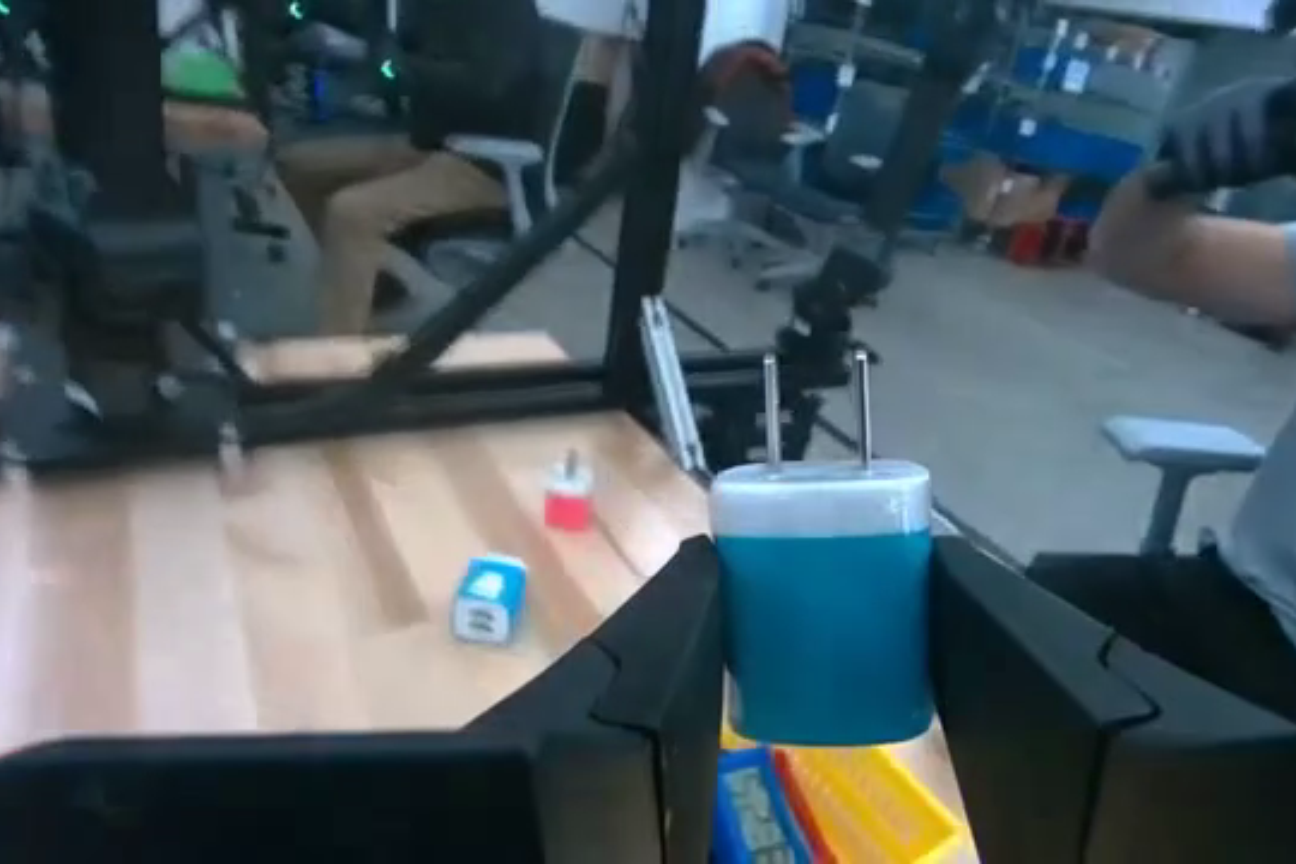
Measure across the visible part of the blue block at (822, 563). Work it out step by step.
True size ≈ 3.6 cm
Edge pixels: (820, 465), (827, 743)
Size in the image = √((827 - 820)² + (743 - 465)²) = 278 px
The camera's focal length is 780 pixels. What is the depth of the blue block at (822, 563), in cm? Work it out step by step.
Distance from the camera = focal length × true size / size in the image = 780 × 3.6 / 278 = 10.1 cm
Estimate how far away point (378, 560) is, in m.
0.476
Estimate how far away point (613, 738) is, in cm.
5.6
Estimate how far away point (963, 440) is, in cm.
302.9
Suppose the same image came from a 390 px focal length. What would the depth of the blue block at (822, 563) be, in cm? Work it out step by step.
Distance from the camera = focal length × true size / size in the image = 390 × 3.6 / 278 = 5.1 cm
